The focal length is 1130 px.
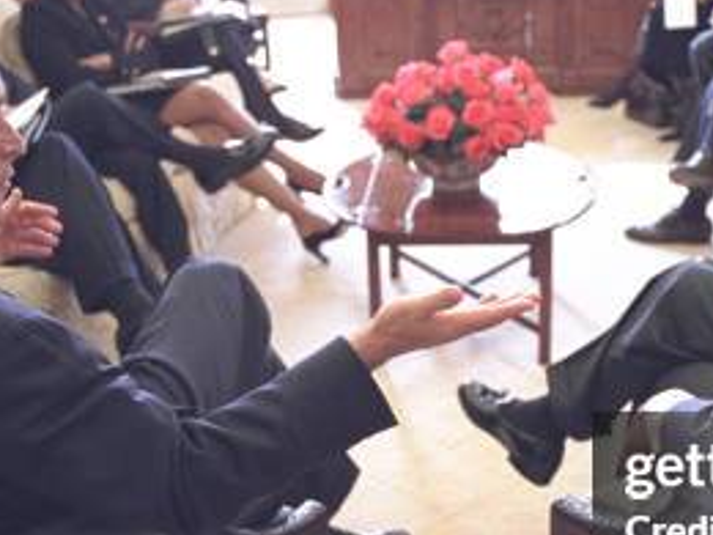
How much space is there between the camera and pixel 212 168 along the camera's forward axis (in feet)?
11.5

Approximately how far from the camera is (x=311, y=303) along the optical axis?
3.49 metres

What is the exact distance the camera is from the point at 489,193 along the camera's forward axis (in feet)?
10.3

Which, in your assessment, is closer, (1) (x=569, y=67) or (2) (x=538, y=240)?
(2) (x=538, y=240)

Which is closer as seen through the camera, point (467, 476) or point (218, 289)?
point (218, 289)

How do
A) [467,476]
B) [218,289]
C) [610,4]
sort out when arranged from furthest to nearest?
1. [610,4]
2. [467,476]
3. [218,289]

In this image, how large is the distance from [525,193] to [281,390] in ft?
6.29

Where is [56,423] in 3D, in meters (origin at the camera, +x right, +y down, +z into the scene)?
(-0.31, 0.16, 1.21)

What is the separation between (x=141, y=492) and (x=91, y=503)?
52 millimetres

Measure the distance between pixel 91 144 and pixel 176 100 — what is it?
0.47 meters

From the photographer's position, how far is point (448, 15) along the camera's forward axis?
19.4 ft

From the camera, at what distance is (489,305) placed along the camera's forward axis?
146 centimetres

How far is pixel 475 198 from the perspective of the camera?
3078mm

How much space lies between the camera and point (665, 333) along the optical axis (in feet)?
6.09

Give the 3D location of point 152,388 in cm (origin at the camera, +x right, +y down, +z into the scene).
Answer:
(-28, 17, 159)

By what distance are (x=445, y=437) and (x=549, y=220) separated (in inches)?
25.0

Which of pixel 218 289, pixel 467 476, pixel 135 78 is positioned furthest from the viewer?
pixel 135 78

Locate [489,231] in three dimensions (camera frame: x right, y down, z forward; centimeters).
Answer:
(34, -9, 286)

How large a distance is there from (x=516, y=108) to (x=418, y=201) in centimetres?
37

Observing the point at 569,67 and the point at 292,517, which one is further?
the point at 569,67

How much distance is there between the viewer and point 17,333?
3.97 ft

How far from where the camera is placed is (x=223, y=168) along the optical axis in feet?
11.5

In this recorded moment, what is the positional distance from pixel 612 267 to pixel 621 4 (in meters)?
2.57
